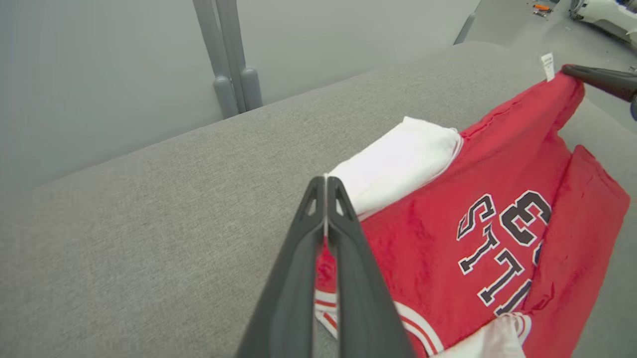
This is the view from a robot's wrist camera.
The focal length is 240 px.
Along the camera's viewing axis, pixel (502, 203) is 27 centimetres out.
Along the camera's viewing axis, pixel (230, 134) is 32 centimetres out.
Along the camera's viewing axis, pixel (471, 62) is 47 centimetres out.
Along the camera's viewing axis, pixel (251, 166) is 28 centimetres out.
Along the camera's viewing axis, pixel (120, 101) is 48 centimetres out.
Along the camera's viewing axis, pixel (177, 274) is 21 centimetres out.
